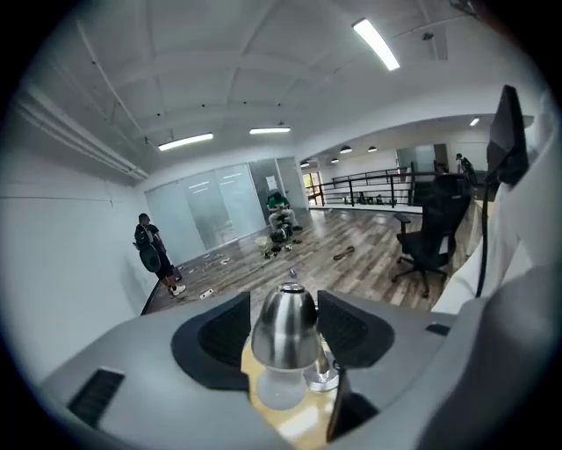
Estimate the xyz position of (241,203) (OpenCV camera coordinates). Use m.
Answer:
(-1.433, -0.759, 4.364)

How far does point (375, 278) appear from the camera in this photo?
1.407 metres

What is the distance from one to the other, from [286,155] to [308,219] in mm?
2819

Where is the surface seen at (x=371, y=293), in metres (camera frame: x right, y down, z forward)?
(0.985, 0.766, 1.223)

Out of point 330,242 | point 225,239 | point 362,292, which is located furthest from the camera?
point 225,239

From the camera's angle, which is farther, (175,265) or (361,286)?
(175,265)

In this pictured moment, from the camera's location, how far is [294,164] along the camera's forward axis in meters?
5.271

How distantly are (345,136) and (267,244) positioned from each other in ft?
13.069

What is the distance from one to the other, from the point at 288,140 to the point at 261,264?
5.040 m

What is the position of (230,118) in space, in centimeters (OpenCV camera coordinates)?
(-171.0, -344.9, 337.6)

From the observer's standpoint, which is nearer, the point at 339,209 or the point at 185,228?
the point at 185,228

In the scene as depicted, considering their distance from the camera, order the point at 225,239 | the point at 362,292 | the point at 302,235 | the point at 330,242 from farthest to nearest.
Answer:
the point at 225,239 → the point at 302,235 → the point at 330,242 → the point at 362,292

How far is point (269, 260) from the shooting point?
100.26 inches

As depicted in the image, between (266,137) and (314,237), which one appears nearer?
(314,237)

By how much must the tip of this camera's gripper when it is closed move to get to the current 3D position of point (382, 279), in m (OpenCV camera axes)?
(1.203, 0.615, 1.228)

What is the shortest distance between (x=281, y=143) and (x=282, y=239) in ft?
13.085

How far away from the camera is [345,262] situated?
187.9cm

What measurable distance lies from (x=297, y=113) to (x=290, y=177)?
96.93 inches

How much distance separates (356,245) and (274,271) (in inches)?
59.75

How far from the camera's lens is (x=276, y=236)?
10.370ft

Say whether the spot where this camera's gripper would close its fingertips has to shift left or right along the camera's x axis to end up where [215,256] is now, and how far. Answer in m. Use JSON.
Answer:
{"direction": "left", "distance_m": 1.930}

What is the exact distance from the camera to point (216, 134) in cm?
362.4

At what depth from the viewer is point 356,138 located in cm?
325.2

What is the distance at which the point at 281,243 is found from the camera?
3.173 meters

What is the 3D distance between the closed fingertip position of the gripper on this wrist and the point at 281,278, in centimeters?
198.4

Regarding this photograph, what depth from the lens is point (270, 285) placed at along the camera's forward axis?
1842mm

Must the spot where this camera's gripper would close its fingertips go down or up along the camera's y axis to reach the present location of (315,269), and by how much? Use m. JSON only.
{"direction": "down", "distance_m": 0.615}
